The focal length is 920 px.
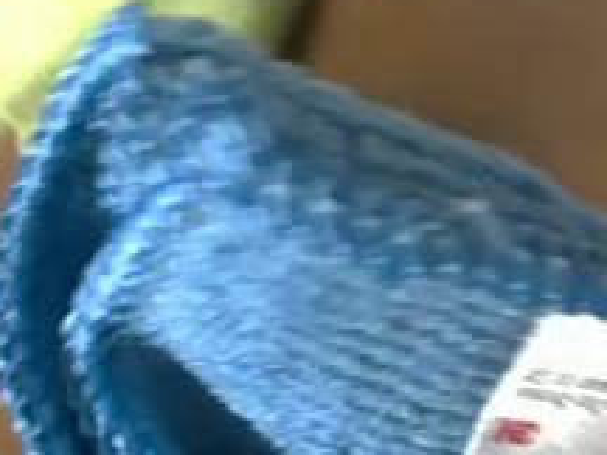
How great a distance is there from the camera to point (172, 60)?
0.308 feet

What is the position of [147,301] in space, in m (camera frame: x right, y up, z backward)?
(-0.016, -0.008, -0.095)

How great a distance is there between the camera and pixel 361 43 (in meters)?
0.30

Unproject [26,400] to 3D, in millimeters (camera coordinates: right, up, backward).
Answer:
(-28, -17, -89)

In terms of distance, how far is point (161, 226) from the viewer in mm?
94

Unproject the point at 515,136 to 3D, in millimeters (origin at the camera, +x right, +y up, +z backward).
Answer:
(54, 23, -246)

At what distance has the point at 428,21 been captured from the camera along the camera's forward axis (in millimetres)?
284

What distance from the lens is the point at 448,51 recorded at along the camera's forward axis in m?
0.27

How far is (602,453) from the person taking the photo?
0.12 metres

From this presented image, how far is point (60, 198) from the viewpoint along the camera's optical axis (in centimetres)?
9.4

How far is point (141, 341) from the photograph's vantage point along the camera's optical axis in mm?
95

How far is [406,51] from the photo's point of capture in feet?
0.94
